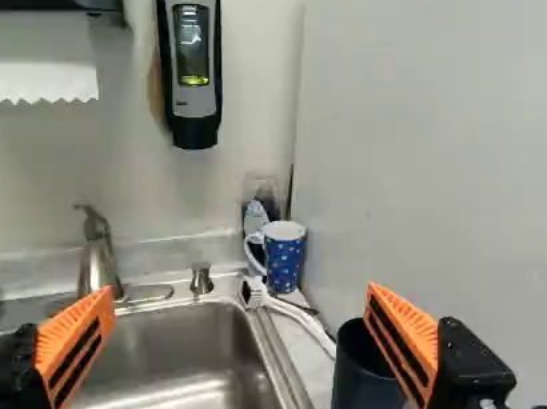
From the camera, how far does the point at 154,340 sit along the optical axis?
63.8cm

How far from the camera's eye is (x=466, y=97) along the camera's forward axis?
31.9cm

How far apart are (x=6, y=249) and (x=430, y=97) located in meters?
0.816

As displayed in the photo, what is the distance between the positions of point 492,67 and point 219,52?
414 mm

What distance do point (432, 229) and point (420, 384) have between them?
0.865 feet

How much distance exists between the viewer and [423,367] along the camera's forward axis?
128mm

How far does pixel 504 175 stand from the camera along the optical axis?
0.950 feet

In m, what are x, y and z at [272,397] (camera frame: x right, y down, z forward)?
(-0.002, 0.302, 0.485)

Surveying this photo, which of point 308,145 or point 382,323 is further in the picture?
point 308,145

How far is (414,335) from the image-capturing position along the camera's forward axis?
13.9 centimetres

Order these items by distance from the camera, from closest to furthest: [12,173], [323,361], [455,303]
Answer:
[455,303]
[323,361]
[12,173]

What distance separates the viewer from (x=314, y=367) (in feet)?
1.719

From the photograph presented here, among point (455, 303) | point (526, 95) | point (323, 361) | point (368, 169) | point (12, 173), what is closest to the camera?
point (526, 95)

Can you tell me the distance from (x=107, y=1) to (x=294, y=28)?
15.08 inches

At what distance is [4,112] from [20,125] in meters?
0.032

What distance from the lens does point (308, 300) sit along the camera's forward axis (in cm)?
68.9

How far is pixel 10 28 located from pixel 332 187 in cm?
51.3

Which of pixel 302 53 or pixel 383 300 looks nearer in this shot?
pixel 383 300

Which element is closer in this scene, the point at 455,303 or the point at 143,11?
the point at 455,303

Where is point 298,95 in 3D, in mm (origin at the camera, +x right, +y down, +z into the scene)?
(51, -241, 727)

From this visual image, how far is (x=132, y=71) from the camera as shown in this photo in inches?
23.49

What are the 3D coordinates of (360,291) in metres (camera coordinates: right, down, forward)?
(0.133, 0.135, 0.505)

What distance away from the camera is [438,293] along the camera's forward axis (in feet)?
1.192
